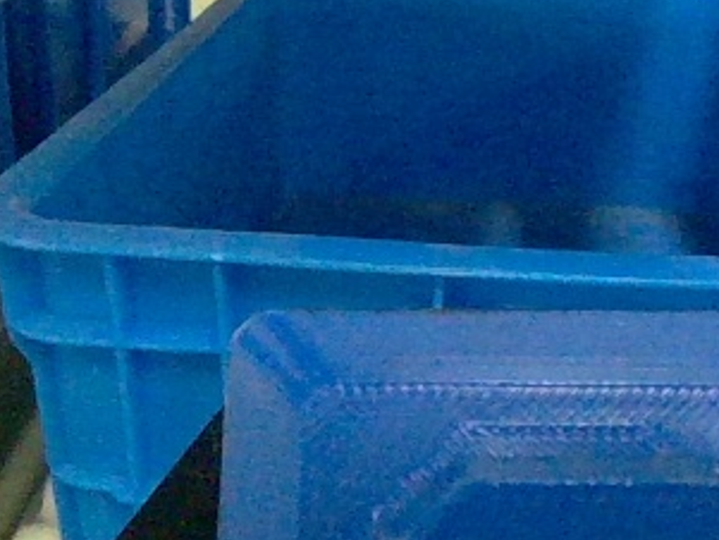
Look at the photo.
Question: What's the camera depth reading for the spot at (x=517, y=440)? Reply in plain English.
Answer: I'd say 64 millimetres.

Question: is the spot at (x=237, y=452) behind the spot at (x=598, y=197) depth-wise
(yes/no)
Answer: no

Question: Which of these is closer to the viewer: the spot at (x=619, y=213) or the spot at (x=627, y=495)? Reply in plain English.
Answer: The spot at (x=627, y=495) is nearer.

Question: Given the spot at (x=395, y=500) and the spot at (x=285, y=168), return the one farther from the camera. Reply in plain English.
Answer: That would be the spot at (x=285, y=168).

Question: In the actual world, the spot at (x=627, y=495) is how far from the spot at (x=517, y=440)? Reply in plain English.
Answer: I get 8 millimetres.

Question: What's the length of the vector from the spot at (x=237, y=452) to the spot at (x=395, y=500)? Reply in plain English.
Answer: Estimated: 12 millimetres.

